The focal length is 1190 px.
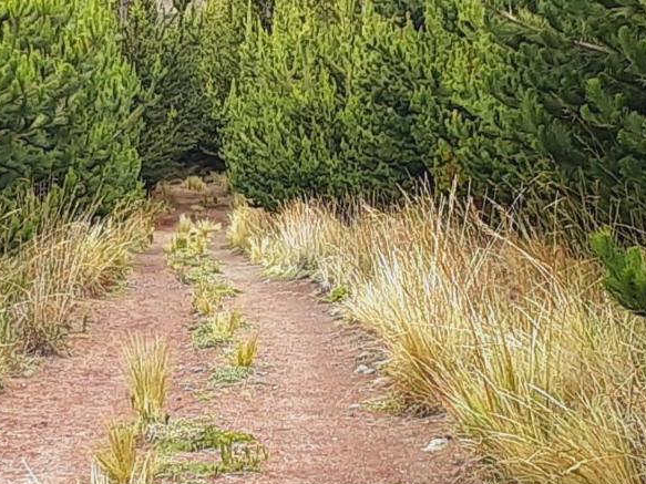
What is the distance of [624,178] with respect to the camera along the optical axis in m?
7.01

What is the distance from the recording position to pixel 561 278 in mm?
7715

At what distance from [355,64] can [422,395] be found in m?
8.13

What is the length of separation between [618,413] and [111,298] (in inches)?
384

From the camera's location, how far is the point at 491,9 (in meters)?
7.01

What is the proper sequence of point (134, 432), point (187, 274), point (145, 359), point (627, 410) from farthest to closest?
point (187, 274), point (145, 359), point (134, 432), point (627, 410)

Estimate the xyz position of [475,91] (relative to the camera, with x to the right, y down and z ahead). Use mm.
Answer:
(1268, -1250, 10159)

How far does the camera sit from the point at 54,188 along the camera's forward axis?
12.7 meters

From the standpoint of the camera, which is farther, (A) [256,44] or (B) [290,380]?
(A) [256,44]

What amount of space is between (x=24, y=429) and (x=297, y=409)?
179cm

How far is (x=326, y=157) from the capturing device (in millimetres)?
17175

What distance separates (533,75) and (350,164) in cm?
846

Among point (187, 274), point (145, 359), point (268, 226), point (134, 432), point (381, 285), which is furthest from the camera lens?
point (268, 226)

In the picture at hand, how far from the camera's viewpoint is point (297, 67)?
19322mm

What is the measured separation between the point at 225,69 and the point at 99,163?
17.0m

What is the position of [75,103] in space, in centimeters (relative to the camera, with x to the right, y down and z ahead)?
(-265, -149, 1277)

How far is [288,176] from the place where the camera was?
19.7 metres

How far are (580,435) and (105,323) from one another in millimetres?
7763

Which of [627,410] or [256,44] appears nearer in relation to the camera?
[627,410]

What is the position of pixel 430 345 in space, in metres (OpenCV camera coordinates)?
(0.66, 0.64, 7.43)

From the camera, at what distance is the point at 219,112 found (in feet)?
101

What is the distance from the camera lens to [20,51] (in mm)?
12085

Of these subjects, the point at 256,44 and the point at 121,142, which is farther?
the point at 256,44
